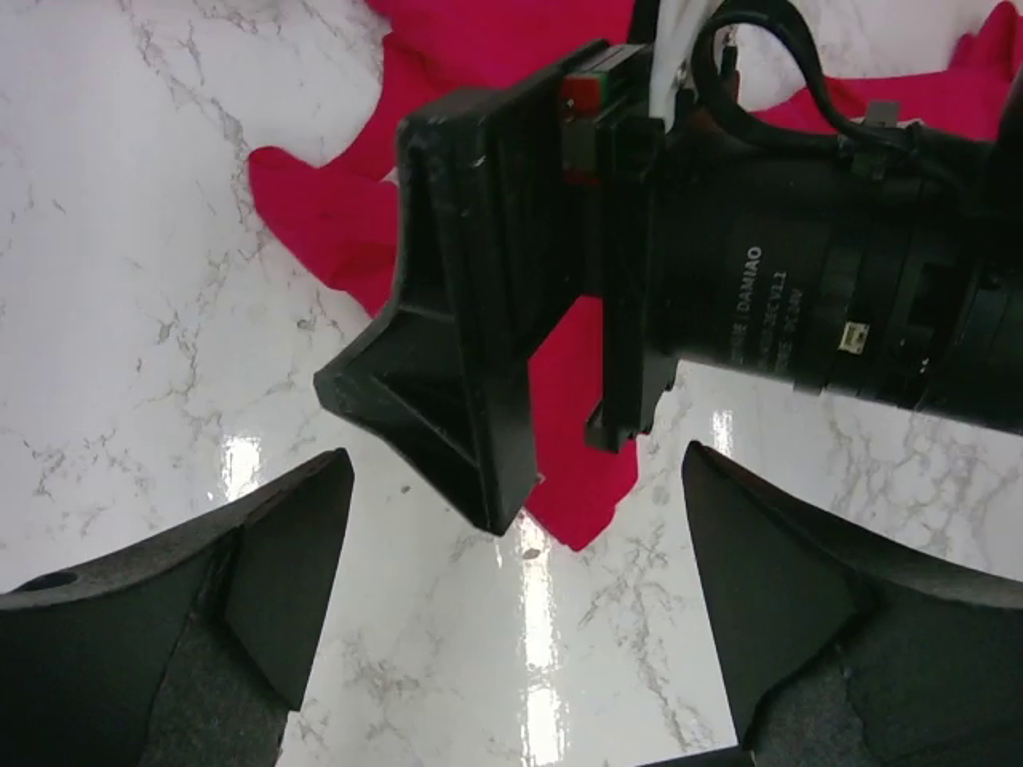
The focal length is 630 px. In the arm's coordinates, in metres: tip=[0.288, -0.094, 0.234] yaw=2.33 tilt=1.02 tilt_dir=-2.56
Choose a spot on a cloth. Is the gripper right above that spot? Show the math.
Cloth: at (331, 211)
Where the gripper would land: (513, 464)
Offset right in the picture ≈ -0.050 m
Offset up in the picture ≈ 0.136 m
Picture right, in the arm's axes = (cos(yaw), sin(yaw)) = (cos(2.33), sin(2.33)) = (-0.688, 0.725)
Picture up, in the arm's axes = (-sin(yaw), cos(yaw)) = (-0.725, -0.688)
Move = offset right * picture right + offset up * picture up = -0.050 * (-0.688, 0.725) + 0.136 * (-0.725, -0.688) = (-0.064, -0.130) m
Goal = tip + move = (0.288, -0.094) + (-0.064, -0.130) = (0.224, -0.224) m
Distance to move = sqrt((-0.064)^2 + (-0.130)^2) = 0.145 m
Lined up (within 0.02 m)? 0.145 >= 0.02, so no
